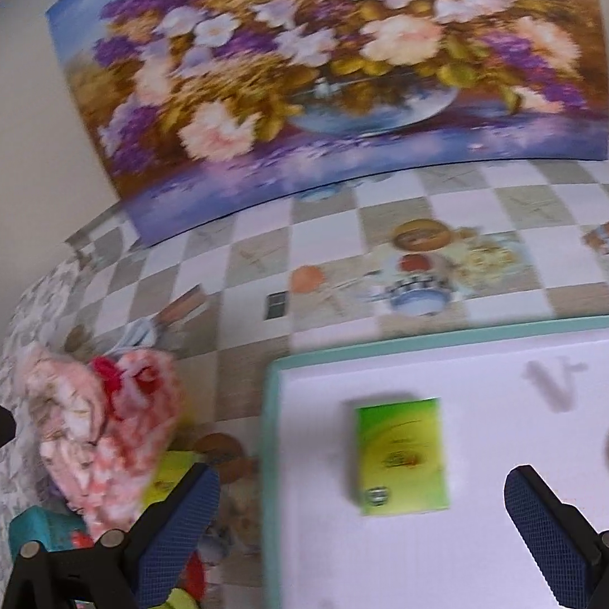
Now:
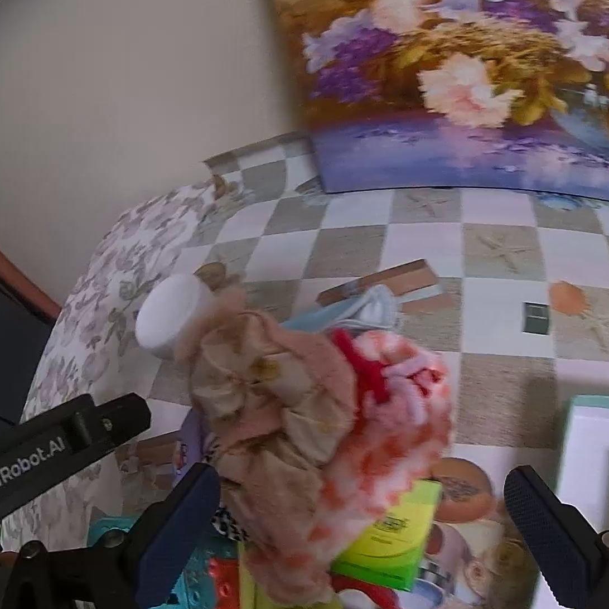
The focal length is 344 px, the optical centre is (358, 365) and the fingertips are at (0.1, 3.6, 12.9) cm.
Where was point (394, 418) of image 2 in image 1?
[125, 406]
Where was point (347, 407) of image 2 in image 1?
[93, 402]
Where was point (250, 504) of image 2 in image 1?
[61, 480]
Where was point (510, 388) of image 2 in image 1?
[253, 369]
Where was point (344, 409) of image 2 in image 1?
[93, 405]
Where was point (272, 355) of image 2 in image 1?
[53, 379]
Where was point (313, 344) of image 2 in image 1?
[72, 366]
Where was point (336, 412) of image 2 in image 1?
[89, 408]
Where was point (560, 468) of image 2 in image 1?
[267, 423]
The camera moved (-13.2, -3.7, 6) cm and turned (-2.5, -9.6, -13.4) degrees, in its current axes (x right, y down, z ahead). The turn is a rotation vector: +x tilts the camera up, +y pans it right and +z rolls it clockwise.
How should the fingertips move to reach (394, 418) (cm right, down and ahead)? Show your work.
Match in image 1: (125, 406)
Lens distortion: too large to triangulate
Depth by eye ~ 14.4 cm
Right of the camera = (x - centre x) * depth / focal length = (394 - 358) * 14.4 / 344 = 1.5 cm
Down from the camera = (y - centre y) * depth / focal length = (418 - 365) * 14.4 / 344 = 2.2 cm
Offset = (right, down, depth) - fingertips = (1.5, 2.2, 14.4) - (0.1, 3.6, 12.9) = (1.4, -1.4, 1.5) cm
Would closing now pinch that exact spot? no
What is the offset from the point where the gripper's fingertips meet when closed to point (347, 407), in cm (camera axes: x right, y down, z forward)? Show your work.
Match in image 1: (93, 402)
Lens distortion: too large to triangulate
Depth by eye ~ 13.2 cm
Right of the camera = (x - centre x) * depth / focal length = (347 - 358) * 13.2 / 344 = -0.4 cm
Down from the camera = (y - centre y) * depth / focal length = (407 - 365) * 13.2 / 344 = 1.6 cm
Offset = (right, down, depth) - fingertips = (-0.4, 1.6, 13.2) - (0.1, 3.6, 12.9) = (-0.5, -2.0, 0.3) cm
Would closing now pinch that exact spot? no
